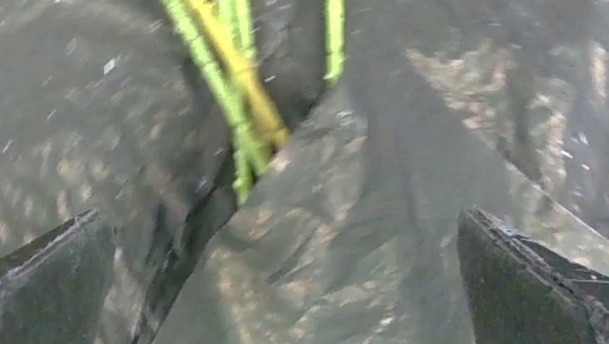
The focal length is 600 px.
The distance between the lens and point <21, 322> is 9.7 cm.
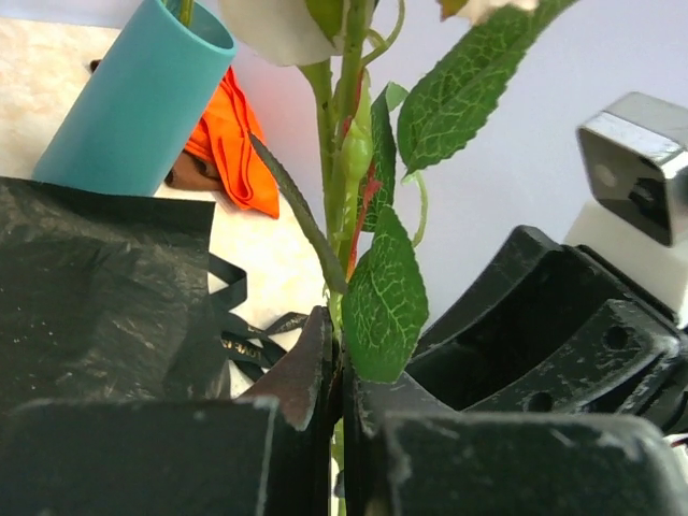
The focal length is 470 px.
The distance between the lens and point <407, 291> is 10.4 cm.
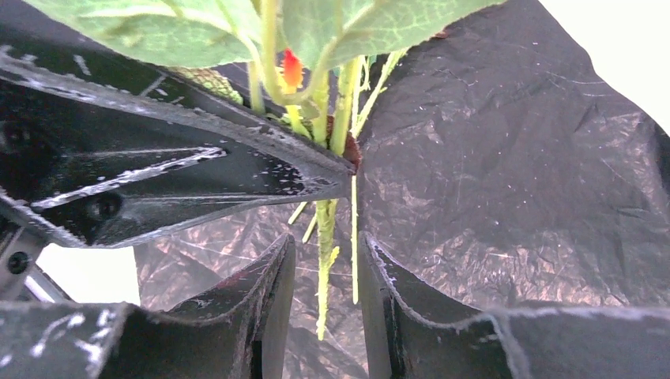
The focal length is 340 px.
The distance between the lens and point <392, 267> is 10.2 cm.
